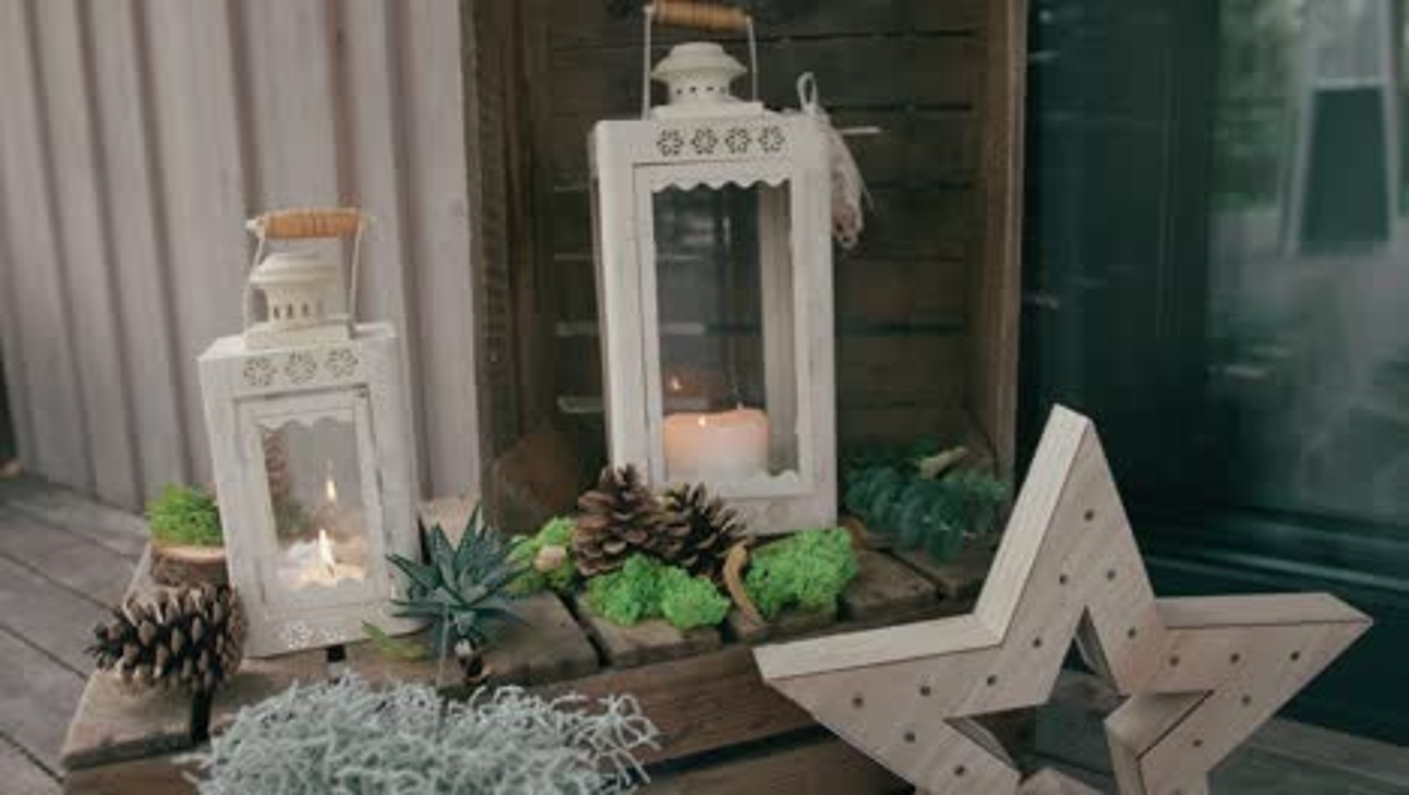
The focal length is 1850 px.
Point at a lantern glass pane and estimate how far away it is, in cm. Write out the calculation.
Position in the image: (727, 332)
Opposite edges: (721, 188), (733, 483)
Span in the image = √((733 - 721)² + (483 - 188)²) = 295 px
Real span ≈ 20.1 cm
Depth = focal length · real span / span in the image = 1850 · 20.1 / 295 = 126.1 cm
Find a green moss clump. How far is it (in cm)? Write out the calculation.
Position in the image: (657, 594)
Opposite edges: (588, 588), (730, 603)
Span in the image = √((730 - 588)² + (603 - 588)²) = 143 px
Real span ≈ 9.1 cm
Depth = focal length · real span / span in the image = 1850 · 9.1 / 143 = 117.7 cm
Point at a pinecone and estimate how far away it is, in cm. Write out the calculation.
Position in the image: (173, 636)
Opposite edges: (88, 648), (242, 627)
Span in the image = √((242 - 88)² + (648 - 627)²) = 155 px
Real span ≈ 9.2 cm
Depth = focal length · real span / span in the image = 1850 · 9.2 / 155 = 109.8 cm
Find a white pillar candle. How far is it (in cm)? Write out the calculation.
Position in the image: (715, 447)
Opposite edges: (666, 450), (766, 444)
Span in the image = √((766 - 666)² + (450 - 444)²) = 100 px
Real span ≈ 6.8 cm
Depth = focal length · real span / span in the image = 1850 · 6.8 / 100 = 125.8 cm
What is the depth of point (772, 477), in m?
1.28
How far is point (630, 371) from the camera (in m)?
1.23
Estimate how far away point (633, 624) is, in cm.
117.3
